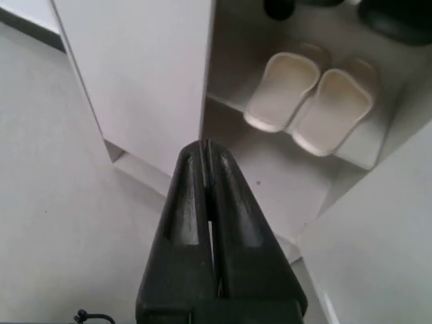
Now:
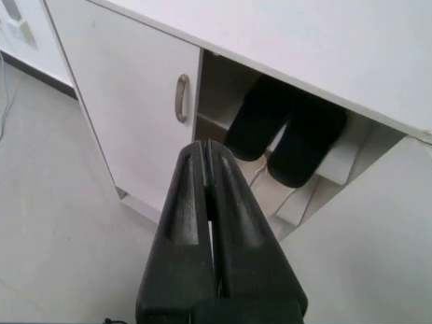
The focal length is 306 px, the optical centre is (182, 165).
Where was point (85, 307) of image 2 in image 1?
[59, 298]
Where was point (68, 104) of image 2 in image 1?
[55, 58]
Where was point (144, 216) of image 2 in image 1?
[142, 182]
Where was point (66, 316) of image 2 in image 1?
[34, 308]
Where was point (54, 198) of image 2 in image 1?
[29, 162]
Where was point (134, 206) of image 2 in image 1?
[130, 170]
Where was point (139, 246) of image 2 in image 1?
[132, 220]
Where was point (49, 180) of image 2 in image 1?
[24, 142]
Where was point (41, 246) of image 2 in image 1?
[8, 219]
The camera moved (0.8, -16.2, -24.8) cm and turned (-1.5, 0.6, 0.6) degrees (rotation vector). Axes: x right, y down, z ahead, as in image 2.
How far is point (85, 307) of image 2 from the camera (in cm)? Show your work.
Match in image 1: (59, 298)
Lens distortion: small
Corrected for the turn = (59, 298) rotated by (1.5, -0.6, -0.6) degrees = (58, 290)
Parallax in x = 58 - 85 = -27 px
Pixels from centre = 58 - 182 = -124 px
Depth = (focal length * move right - pixels from centre * move ahead) / parallax = (306 * 0.8 - (-124) * (-24.8)) / (-27) = (244.8 - 3075.2) / (-27) = -2830.4 / (-27) = 104.8 cm
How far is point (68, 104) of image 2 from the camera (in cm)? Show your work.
Match in image 1: (55, 58)
Lens distortion: small
Corrected for the turn = (55, 58) rotated by (1.5, -0.6, -0.6) degrees = (49, 50)
Parallax in y = 50 - 104 = -54 px
Pixels from centre = 50 - 165 = -115 px
Depth = (focal length * move down - pixels from centre * move ahead) / parallax = (306 * (-16.2) - (-115) * (-24.8)) / (-54) = (-4957.2 - 2852) / (-54) = -7809.2 / (-54) = 144.6 cm
